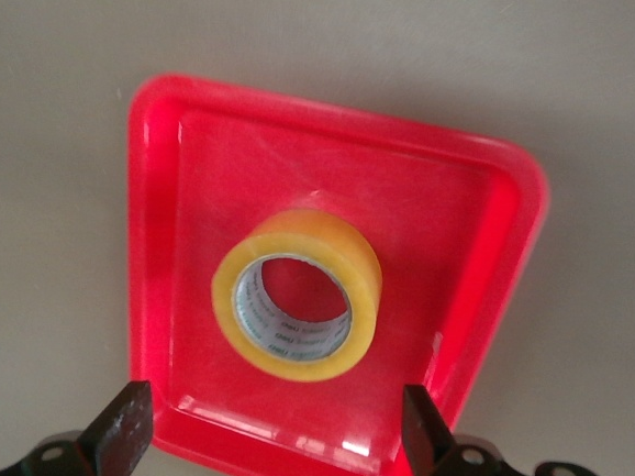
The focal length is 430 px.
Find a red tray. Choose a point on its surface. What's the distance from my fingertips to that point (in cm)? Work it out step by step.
Where the fingertips would meet: pixel (281, 394), depth ≈ 16.4 cm
Red tray: pixel (446, 203), depth ≈ 28.1 cm
Forward = object depth − fingertip depth = 28.1 − 16.4 = 11.7 cm
Right of the fingertips ≈ 10.2 cm
Down from the fingertips ≈ -8.3 cm
Straight-line distance = √(forward² + right² + down²) = √(11.7² + 10.2² + (-8.3)²) = 17.6 cm
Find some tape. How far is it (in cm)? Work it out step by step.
Location: (290, 347)
Opposite edges: (243, 356), (363, 237)
Apparent span = √((363 − 243)² + (356 − 237)²) = 169 px
Physical span ≈ 12.2 cm
Distance = focal length × physical span / apparent span = 430 × 12.2 / 169 = 31.0 cm
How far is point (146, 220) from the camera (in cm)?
31.2
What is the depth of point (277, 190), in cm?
30.7
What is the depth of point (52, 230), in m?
0.372
